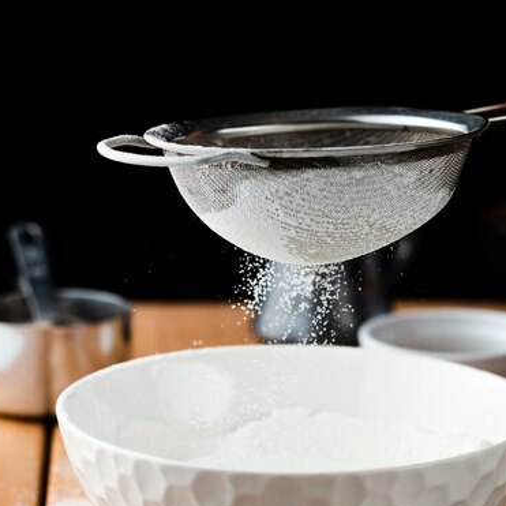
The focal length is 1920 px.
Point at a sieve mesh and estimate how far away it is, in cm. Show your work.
Position in the image: (314, 176)
Edge pixels: (101, 152), (458, 173)
Size in the image = sqrt((458 - 101)^2 + (173 - 152)^2) = 358 px
True size: about 16.1 cm
Depth = focal length * true size / size in the image = 1920 * 16.1 / 358 = 86.3 cm
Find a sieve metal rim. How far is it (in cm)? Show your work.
Position in the image: (315, 120)
Edge pixels: (143, 137), (487, 126)
Size in the image = sqrt((487 - 143)^2 + (137 - 126)^2) = 344 px
True size: about 16.3 cm
Depth = focal length * true size / size in the image = 1920 * 16.3 / 344 = 91.0 cm
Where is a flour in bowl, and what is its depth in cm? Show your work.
Position in the image: (302, 442)
Edge pixels: (122, 442), (487, 445)
Size in the image = sqrt((487 - 122)^2 + (445 - 442)^2) = 365 px
True size: about 17.0 cm
Depth = focal length * true size / size in the image = 1920 * 17.0 / 365 = 89.4 cm
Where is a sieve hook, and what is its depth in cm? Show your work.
Position in the image: (171, 161)
Edge pixels: (97, 147), (268, 162)
Size in the image = sqrt((268 - 97)^2 + (162 - 147)^2) = 172 px
True size: about 7.1 cm
Depth = focal length * true size / size in the image = 1920 * 7.1 / 172 = 79.3 cm
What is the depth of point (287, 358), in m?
0.933
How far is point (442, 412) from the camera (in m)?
0.910
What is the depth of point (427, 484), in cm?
77.4
